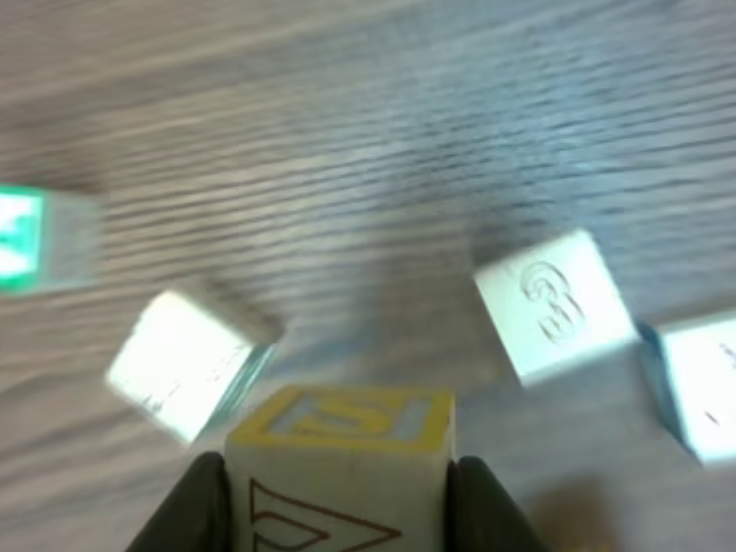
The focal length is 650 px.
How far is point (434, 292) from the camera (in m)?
0.196
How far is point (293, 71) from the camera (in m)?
0.203
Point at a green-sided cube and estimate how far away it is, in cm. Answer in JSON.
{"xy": [21, 231], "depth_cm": 18.6}
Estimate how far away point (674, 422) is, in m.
0.165
